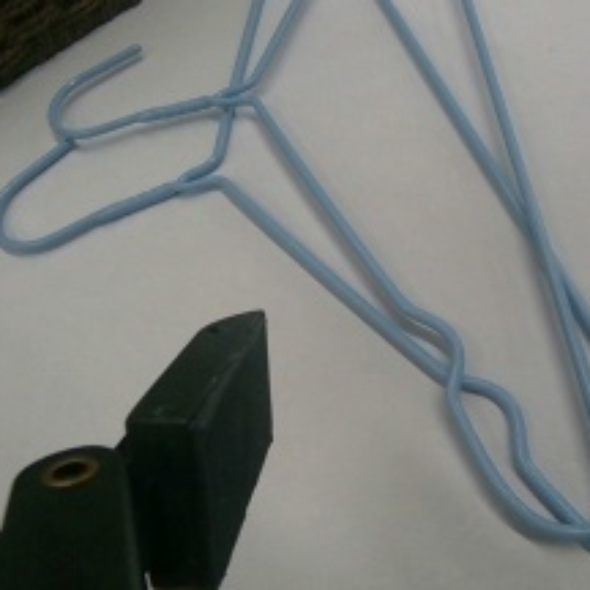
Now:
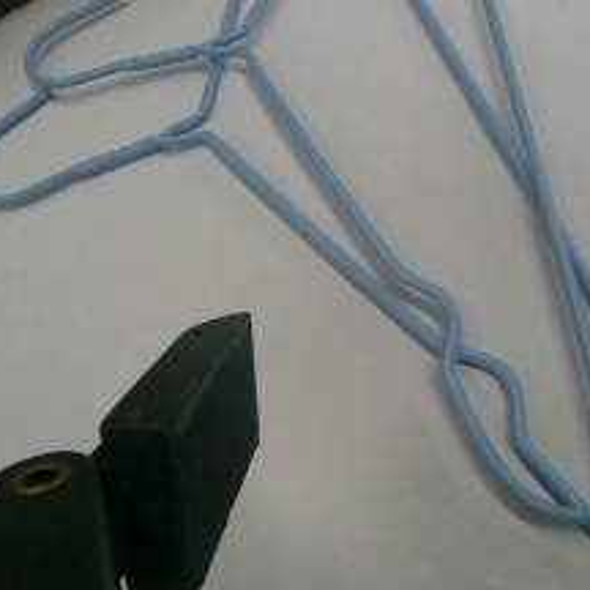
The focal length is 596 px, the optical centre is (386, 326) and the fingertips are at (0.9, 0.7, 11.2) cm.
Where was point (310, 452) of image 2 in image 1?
[322, 477]
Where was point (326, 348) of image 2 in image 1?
[336, 378]
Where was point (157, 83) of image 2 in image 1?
[173, 131]
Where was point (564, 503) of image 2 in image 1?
[564, 521]
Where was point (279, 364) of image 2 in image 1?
[293, 394]
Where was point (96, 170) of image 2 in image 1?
[117, 215]
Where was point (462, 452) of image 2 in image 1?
[467, 474]
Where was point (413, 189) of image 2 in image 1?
[415, 227]
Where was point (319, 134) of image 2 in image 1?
[325, 176]
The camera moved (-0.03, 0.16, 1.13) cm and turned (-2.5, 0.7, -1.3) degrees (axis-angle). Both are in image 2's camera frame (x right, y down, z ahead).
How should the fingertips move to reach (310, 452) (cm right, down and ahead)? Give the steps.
Same point in image 1: (322, 477)
Lens distortion: small
Corrected for the turn = (322, 477) rotated by (2.5, -0.7, 1.3) degrees = (312, 448)
Disparity in y = 448 - 452 = -4 px, too small to triangulate
Estimated depth ~ 17.2 cm
Right of the camera = (x - centre x) * depth / focal length = (310 - 386) * 17.2 / 596 = -2.2 cm
Down from the camera = (y - centre y) * depth / focal length = (452 - 326) * 17.2 / 596 = 3.6 cm
Offset = (right, down, depth) - fingertips = (-2.2, 3.6, 17.2) - (0.9, 0.7, 11.2) = (-3.1, 2.9, 6.0) cm
Between the fingers? no
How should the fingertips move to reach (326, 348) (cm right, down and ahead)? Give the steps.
Same point in image 1: (336, 378)
Lens distortion: small
Corrected for the turn = (336, 378) rotated by (2.5, -0.7, 1.3) degrees = (328, 351)
Disparity in y = 351 - 348 = 3 px, too small to triangulate
Estimated depth ~ 18.5 cm
Right of the camera = (x - centre x) * depth / focal length = (326 - 386) * 18.5 / 596 = -1.9 cm
Down from the camera = (y - centre y) * depth / focal length = (348 - 326) * 18.5 / 596 = 0.7 cm
Offset = (right, down, depth) - fingertips = (-1.9, 0.7, 18.5) - (0.9, 0.7, 11.2) = (-2.8, 0.0, 7.3) cm
Between the fingers? no
